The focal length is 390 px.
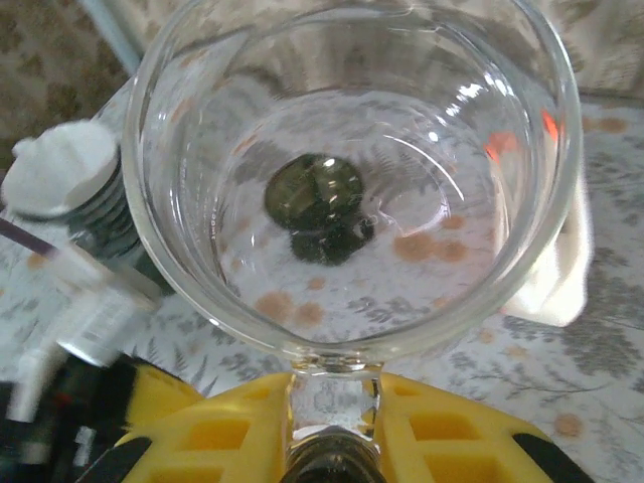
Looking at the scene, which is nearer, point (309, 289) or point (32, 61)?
point (309, 289)

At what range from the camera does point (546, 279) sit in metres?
0.33

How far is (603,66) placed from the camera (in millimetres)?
501

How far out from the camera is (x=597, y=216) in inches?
16.37

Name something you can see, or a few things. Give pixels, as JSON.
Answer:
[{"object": "clear glass dripper", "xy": [342, 171]}]

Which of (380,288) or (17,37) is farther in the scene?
(17,37)

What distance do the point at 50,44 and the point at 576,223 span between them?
33.40 inches

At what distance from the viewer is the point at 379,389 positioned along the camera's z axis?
8.3cm

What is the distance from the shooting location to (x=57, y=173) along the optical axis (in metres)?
0.34

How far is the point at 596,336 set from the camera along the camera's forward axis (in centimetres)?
35.3

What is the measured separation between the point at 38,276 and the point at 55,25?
0.47 m

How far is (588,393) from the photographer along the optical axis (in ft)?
1.08

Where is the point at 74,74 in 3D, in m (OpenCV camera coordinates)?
(-0.473, -0.315, 0.735)

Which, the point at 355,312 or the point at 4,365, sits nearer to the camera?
the point at 355,312

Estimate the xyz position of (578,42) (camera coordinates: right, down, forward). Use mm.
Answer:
(319, -250, 489)

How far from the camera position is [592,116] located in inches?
19.34

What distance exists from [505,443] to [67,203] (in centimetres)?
35.5

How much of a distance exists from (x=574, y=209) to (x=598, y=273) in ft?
0.40
